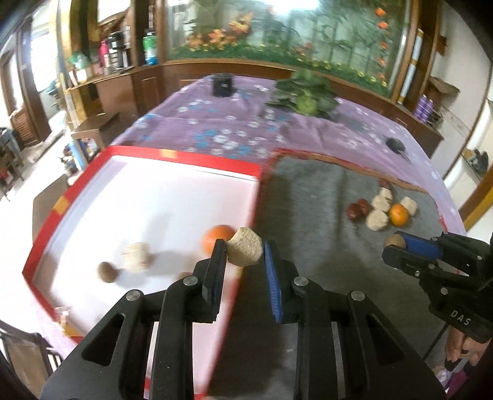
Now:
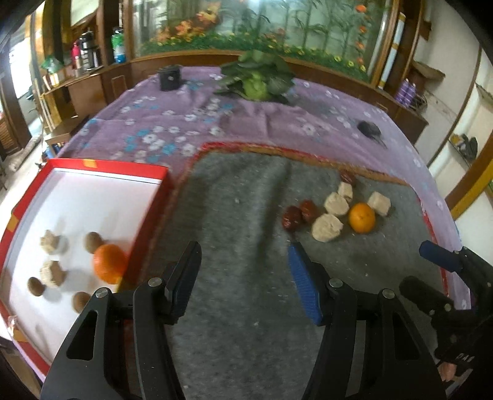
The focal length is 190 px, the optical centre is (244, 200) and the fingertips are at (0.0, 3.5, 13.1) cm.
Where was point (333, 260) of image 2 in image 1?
[382, 244]
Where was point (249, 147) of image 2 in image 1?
[313, 155]
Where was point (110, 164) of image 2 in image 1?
[194, 157]
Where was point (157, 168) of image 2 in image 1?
[249, 165]
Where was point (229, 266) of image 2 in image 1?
[318, 244]
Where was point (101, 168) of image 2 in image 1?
[183, 159]
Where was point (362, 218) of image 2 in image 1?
[399, 214]
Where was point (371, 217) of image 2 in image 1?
[405, 214]
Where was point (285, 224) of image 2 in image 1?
[352, 215]
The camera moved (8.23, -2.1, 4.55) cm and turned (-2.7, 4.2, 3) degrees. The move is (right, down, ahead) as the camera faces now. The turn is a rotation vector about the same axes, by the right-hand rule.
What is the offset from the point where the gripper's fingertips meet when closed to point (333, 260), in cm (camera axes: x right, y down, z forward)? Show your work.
In image 1: (382, 244)
Lens distortion: too large to triangulate
Depth ≈ 17.1 cm
Right of the camera ≈ 9.0 cm
Down from the camera ≈ 6.0 cm
From the fingertips = (right, down, depth) - fingertips = (9.0, 6.0, 17.1) - (0.0, 3.5, 13.1) = (9.0, 2.5, 4.0) cm
Is that point where the fingertips would close? no
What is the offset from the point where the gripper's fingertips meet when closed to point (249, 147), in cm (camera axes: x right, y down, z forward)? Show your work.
In image 1: (313, 155)
Lens distortion: too large to triangulate
Depth ≈ 25.2 cm
Right of the camera ≈ 0.7 cm
Down from the camera ≈ -7.3 cm
From the fingertips = (right, down, depth) - fingertips = (0.7, -7.3, 25.2) - (0.0, 3.5, 13.1) = (0.7, -10.8, 12.1) cm
Is that point where the fingertips would close? no
